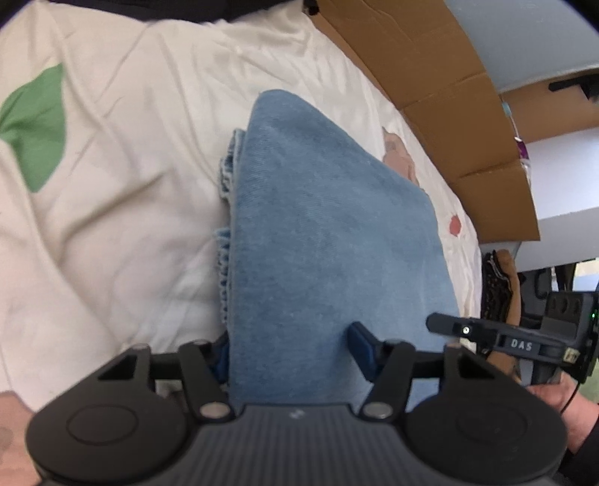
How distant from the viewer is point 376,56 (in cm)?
41.2

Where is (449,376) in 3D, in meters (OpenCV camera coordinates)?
(0.044, 0.032, 0.065)

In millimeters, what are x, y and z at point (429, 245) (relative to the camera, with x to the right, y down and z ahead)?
(125, -17, 235)

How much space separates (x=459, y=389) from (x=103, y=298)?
15.2 centimetres

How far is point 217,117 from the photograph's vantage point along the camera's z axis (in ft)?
0.561

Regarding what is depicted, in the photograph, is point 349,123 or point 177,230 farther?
point 349,123

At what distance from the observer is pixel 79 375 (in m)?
0.099

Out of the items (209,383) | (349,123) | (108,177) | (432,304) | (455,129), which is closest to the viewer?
(209,383)

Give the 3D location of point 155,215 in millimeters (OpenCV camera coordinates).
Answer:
(-78, -27, 140)

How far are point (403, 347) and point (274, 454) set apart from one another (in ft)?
0.220

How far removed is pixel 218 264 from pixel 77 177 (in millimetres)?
97

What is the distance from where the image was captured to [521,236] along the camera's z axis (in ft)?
1.688

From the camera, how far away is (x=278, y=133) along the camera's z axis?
0.137 meters

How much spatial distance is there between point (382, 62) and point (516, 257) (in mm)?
628

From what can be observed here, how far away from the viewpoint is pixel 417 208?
0.231 m

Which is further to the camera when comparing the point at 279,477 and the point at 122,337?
the point at 122,337

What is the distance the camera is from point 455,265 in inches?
18.95

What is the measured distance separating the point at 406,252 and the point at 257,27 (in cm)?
25.9

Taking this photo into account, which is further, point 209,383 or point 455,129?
point 455,129

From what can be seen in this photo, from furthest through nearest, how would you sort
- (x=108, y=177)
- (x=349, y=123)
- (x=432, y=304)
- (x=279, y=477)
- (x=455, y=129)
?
(x=455, y=129), (x=349, y=123), (x=432, y=304), (x=108, y=177), (x=279, y=477)

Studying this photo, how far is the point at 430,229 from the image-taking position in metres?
0.240

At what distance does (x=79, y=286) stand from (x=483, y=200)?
705mm

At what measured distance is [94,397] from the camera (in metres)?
0.050
